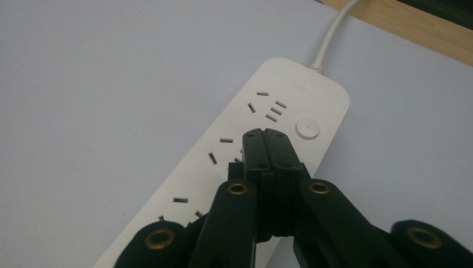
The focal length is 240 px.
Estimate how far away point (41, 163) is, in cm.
16.1
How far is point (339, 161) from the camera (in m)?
0.18
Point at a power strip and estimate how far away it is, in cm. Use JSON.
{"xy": [289, 101], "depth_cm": 16.1}
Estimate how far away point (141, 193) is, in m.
0.15
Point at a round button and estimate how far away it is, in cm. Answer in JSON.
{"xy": [308, 127], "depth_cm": 15.1}
